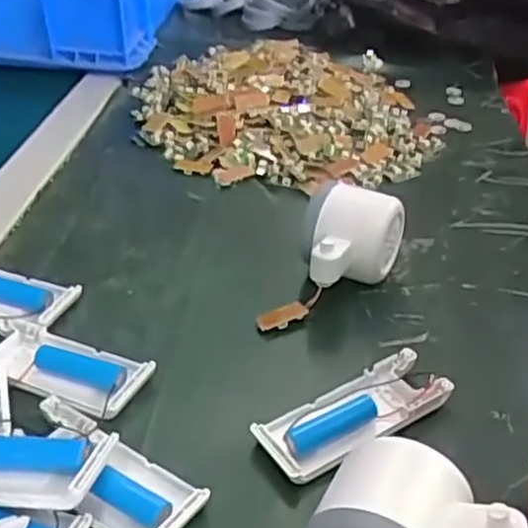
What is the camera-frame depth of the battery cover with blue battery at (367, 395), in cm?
36.0
